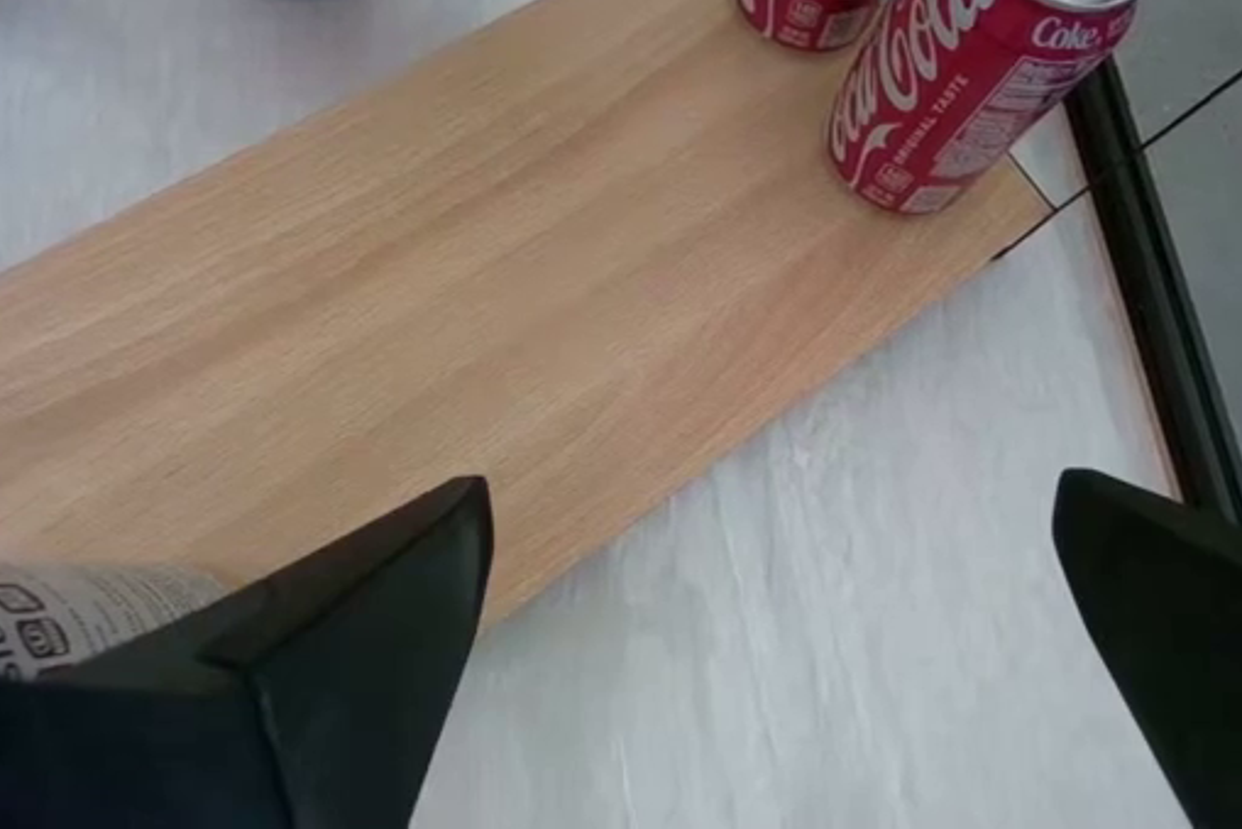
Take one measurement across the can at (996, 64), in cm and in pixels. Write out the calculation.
Real span ≈ 6.1 cm
Endpoints: (891, 3), (1058, 101)
Span in pixels = √((1058 − 891)² + (101 − 3)²) = 194 px
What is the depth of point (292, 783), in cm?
6.2
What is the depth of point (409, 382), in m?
0.282
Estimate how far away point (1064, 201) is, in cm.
38.9
